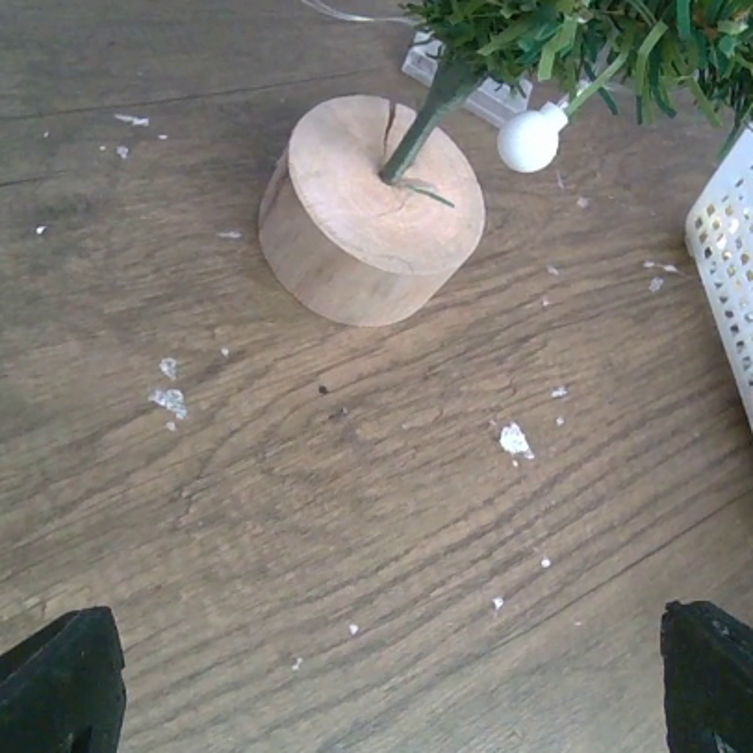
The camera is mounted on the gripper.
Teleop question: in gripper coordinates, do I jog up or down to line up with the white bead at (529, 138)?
up
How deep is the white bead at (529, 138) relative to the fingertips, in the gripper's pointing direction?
4.7 inches
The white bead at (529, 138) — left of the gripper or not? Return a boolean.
false
